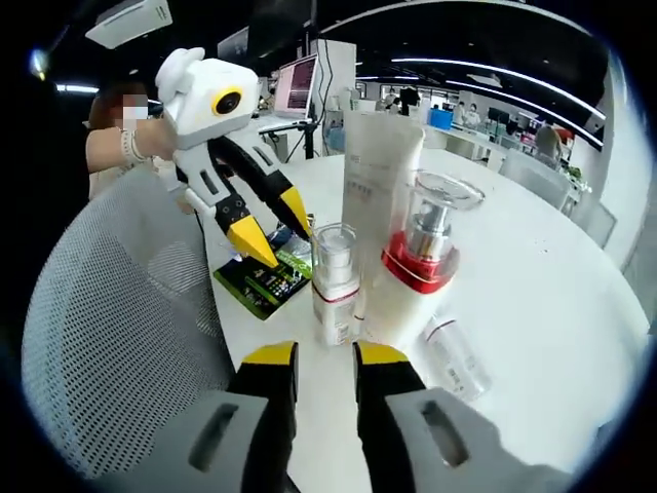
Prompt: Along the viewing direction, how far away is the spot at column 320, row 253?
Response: Approximately 12.6 cm

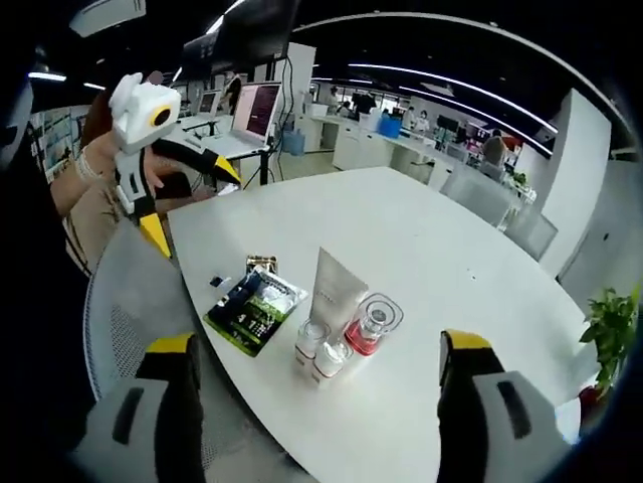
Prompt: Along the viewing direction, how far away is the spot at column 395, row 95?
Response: Approximately 435.9 cm

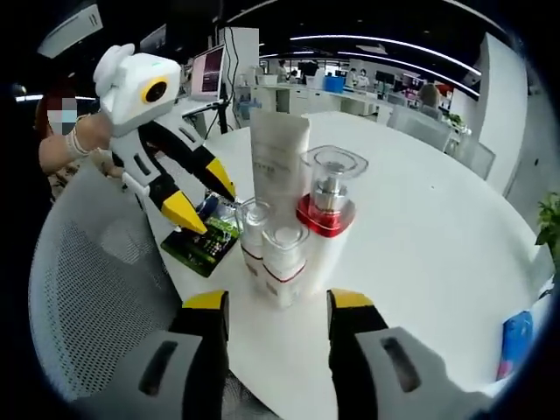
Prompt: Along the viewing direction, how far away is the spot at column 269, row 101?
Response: Approximately 328.7 cm

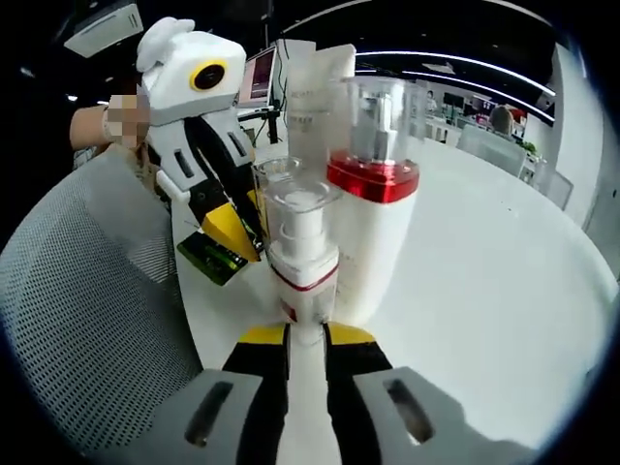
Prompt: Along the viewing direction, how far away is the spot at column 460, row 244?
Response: Approximately 22.2 cm

